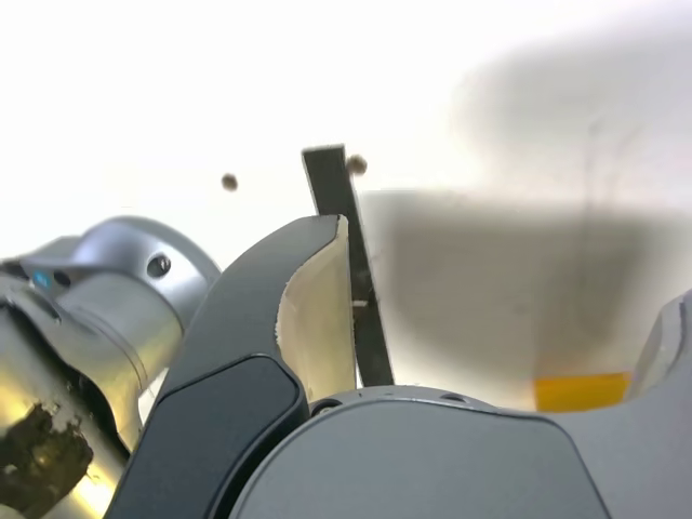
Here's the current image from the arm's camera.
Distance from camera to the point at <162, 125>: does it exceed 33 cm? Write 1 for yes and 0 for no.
0
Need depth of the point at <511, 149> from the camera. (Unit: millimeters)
approximately 159 mm
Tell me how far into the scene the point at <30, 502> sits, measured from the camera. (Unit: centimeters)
approximately 16 cm
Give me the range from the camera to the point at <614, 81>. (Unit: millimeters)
approximately 139 mm
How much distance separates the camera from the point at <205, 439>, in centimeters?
approximately 6 cm
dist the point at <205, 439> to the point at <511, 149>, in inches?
approximately 6 in
